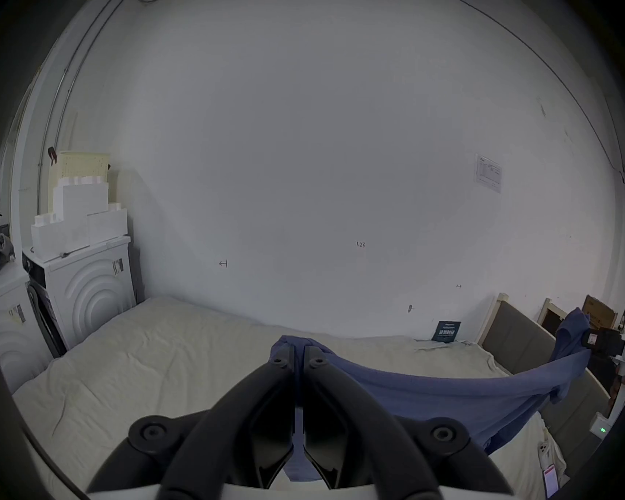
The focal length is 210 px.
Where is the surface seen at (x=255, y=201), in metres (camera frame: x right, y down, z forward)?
(-0.255, -0.221, 0.900)

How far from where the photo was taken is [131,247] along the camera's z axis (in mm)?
984

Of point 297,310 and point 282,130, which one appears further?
point 297,310

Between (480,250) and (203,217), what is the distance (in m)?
1.467

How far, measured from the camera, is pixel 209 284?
0.999m

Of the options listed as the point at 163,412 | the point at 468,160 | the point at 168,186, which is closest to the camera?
the point at 163,412

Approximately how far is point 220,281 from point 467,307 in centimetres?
139.3

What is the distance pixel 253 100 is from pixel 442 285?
131.1cm

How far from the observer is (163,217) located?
936 millimetres

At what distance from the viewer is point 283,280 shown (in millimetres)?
970

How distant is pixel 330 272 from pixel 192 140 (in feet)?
3.165

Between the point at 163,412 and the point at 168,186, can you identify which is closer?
the point at 163,412

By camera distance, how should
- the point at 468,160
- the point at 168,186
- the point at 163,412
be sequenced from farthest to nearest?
the point at 168,186 → the point at 468,160 → the point at 163,412

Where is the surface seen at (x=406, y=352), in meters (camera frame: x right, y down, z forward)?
(0.467, 0.493, 0.869)

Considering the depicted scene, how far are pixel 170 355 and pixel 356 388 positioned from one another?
2.756ft

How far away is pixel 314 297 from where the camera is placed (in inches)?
38.64

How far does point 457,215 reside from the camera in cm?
86.7

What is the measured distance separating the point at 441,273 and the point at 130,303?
1746 millimetres

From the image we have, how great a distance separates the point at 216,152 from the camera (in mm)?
854

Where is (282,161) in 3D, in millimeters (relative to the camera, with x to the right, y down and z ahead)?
(-130, -392, 857)

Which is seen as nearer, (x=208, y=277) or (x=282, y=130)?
(x=282, y=130)

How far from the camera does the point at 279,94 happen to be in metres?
0.781

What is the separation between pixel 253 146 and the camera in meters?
0.845
